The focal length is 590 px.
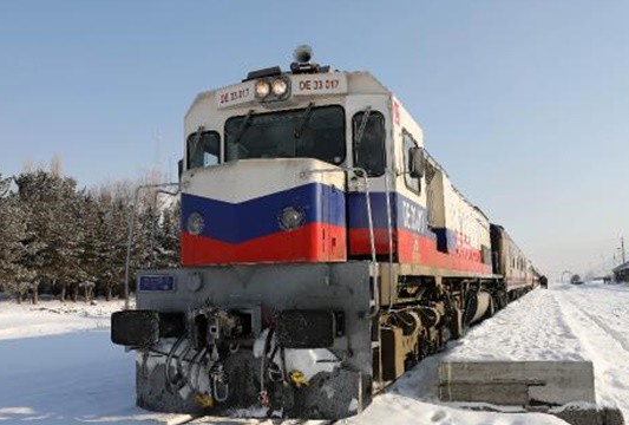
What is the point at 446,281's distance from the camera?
9.94 metres

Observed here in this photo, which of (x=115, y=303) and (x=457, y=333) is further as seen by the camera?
(x=115, y=303)

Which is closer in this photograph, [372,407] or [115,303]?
[372,407]

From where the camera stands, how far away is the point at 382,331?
5895 millimetres

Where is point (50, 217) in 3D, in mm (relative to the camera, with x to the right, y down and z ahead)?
(-17273, 361, 39316)

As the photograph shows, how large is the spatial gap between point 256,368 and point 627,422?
3578 mm

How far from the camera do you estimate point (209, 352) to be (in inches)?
230

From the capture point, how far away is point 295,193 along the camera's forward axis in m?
5.81

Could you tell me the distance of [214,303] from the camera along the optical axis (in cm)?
587

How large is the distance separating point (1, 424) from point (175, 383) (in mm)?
1742

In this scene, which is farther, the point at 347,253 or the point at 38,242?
the point at 38,242

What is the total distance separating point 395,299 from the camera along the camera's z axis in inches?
241

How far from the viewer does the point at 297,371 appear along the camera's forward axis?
539 cm

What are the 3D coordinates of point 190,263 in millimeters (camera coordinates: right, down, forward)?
(-1311, 545, 6307)

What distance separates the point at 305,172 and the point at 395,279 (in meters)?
1.46

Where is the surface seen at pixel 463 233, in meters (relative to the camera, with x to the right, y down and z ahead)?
(3.04, 0.42, 12.00)

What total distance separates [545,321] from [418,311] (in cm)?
602

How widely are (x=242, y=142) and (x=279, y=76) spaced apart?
854mm

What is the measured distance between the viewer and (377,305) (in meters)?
5.43

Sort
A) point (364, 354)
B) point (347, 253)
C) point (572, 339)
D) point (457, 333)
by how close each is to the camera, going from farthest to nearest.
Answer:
point (457, 333) > point (572, 339) > point (347, 253) > point (364, 354)

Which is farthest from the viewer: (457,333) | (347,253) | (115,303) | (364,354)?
(115,303)

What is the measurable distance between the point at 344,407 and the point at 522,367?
193 cm

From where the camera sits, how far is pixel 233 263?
5870mm
